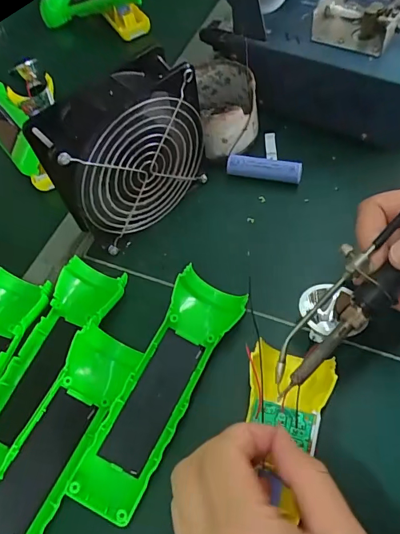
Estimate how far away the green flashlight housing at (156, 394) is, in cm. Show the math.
Edges: (214, 287), (92, 511)
Real span ≈ 16.8 cm
Apparent span = sqrt((214 - 92)^2 + (511 - 287)^2) = 255 px
Focal length ≈ 410 px
Distance from the camera = focal length * real span / apparent span = 410 * 16.8 / 255 = 27.0 cm
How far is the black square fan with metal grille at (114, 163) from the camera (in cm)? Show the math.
Edges: (40, 163), (194, 71)
Real span ≈ 14.1 cm
Apparent span = sqrt((194 - 40)^2 + (163 - 71)^2) = 179 px
Distance from the camera = focal length * real span / apparent span = 410 * 14.1 / 179 = 32.3 cm
